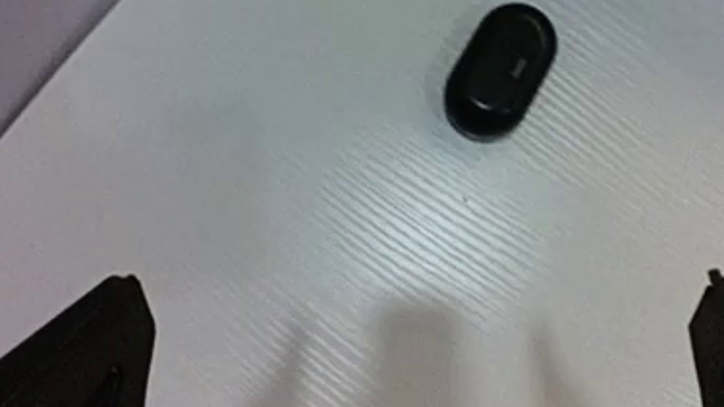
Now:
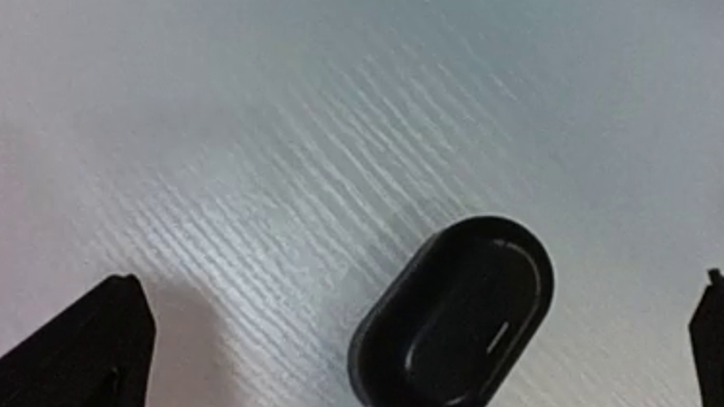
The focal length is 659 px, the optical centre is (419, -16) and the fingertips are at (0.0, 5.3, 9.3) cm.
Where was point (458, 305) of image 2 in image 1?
[493, 53]
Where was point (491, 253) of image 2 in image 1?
[509, 22]
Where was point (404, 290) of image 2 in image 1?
[462, 52]
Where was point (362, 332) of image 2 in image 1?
[444, 83]
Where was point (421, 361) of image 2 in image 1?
[478, 89]
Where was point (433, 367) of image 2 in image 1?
[485, 92]
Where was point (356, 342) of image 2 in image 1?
[442, 89]
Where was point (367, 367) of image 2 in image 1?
[450, 101]
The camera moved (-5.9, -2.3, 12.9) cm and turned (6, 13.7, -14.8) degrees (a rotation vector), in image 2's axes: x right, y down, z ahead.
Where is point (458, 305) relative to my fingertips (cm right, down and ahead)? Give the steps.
In image 1: (493, 53)
Lens distortion: too large to triangulate
Depth ≈ 15.7 cm
Right of the camera ≈ 1.0 cm
Down from the camera ≈ 8.3 cm
Offset = (right, down, depth) - fingertips = (1.0, 8.3, 15.7) - (0.0, 5.3, 9.3) = (1.0, 3.0, 6.4) cm
Between the fingers? no
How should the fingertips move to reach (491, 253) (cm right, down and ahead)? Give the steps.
In image 1: (509, 22)
Lens distortion: significant, but it mostly cancels in the depth
With the camera's turn undone = (509, 22) rotated by (-6, -13.7, 14.8) degrees = (330, 93)
Parallax in x = 330 - 491 = -161 px
Pixels from centre = 330 - 419 = -89 px
Depth = (focal length · move right - pixels from centre · move ahead) / parallax = (659 · (-5.9) - (-89) · 12.9) / (-161) = (-3888.1 - (-1148.1)) / (-161) = -2740 / (-161) = 17.0 cm
Right of the camera ≈ 2.0 cm
Down from the camera ≈ 7.4 cm
Offset = (right, down, depth) - fingertips = (2.0, 7.4, 17.0) - (0.0, 5.3, 9.3) = (2.0, 2.1, 7.7) cm
Between the fingers? no
